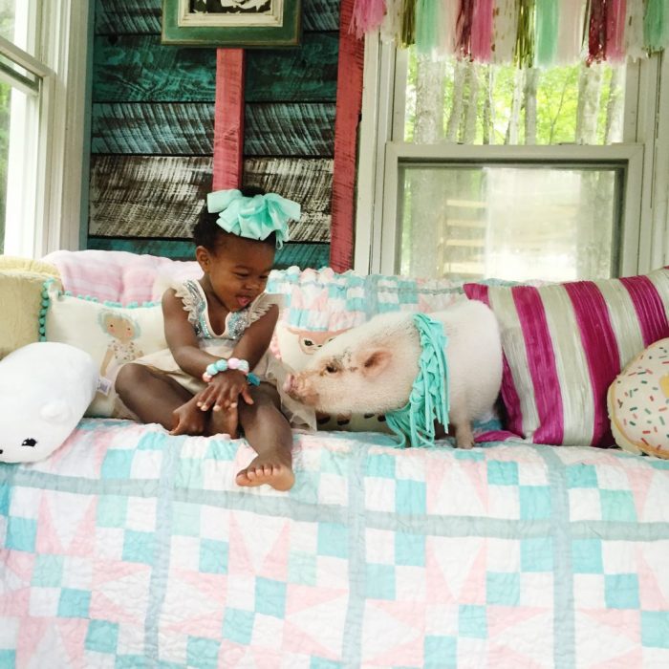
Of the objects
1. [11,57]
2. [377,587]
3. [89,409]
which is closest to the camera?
[377,587]

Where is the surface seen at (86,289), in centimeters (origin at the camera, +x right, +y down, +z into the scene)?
(-67, -12, 186)

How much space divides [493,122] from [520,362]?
1.20m

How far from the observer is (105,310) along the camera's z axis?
164cm

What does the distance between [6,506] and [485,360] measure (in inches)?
38.1

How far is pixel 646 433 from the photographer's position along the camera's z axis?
1.28 m

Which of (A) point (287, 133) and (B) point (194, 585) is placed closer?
(B) point (194, 585)

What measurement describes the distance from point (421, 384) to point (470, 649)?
51 cm

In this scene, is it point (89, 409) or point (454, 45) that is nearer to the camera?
point (89, 409)

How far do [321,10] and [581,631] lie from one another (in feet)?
7.03

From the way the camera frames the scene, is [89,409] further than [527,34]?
No

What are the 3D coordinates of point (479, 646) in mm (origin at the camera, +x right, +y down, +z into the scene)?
(220, 473, 1039)

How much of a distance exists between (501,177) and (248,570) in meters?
1.78

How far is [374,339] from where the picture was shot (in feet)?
4.71

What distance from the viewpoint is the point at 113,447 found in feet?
3.96

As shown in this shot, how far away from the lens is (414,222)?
2469 millimetres

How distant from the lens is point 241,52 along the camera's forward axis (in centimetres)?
242

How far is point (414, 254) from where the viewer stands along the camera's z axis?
247 centimetres

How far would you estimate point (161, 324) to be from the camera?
1671 millimetres

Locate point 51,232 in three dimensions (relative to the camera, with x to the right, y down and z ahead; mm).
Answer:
(-997, -358, 2410)

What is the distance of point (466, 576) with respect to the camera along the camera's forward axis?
1.06m

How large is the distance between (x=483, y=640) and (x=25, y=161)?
2.14m

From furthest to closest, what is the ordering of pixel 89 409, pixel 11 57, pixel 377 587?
1. pixel 11 57
2. pixel 89 409
3. pixel 377 587
